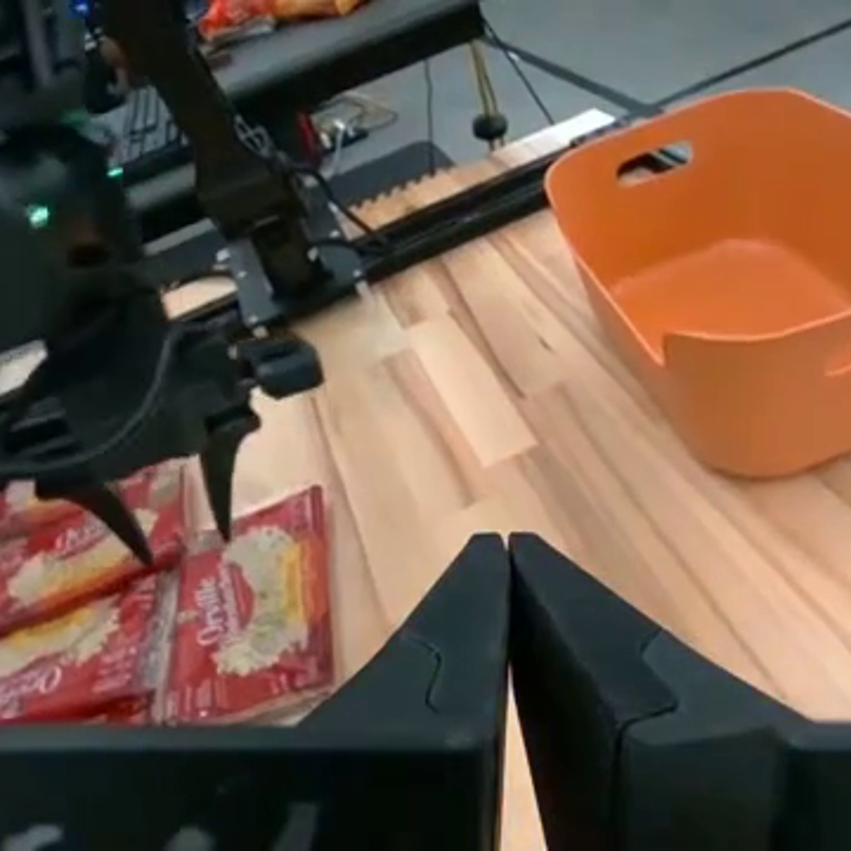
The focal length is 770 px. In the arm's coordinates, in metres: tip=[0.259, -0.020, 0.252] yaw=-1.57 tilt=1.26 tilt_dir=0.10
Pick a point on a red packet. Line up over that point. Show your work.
Red packet: pixel (251, 637)
Going straight down, the gripper lands: below the picture
Offset right in the picture ~ -0.204 m
Offset up in the picture ~ 0.204 m
Picture right, in the arm's axes = (cos(yaw), sin(yaw)) = (cos(-1.57), sin(-1.57)) = (0.001, -1.000)
Picture up, in the arm's axes = (-sin(yaw), cos(yaw)) = (1.000, 0.001)
Move = offset right * picture right + offset up * picture up = -0.204 * (0.001, -1.000) + 0.204 * (1.000, 0.001) = (0.204, 0.204) m
Goal = tip + move = (0.259, -0.020) + (0.204, 0.204) = (0.463, 0.184) m
Distance to move = sqrt(0.204**2 + 0.204**2) = 0.288 m
Lined up before moving (within 0.02 m)? 0.288 >= 0.02, so no
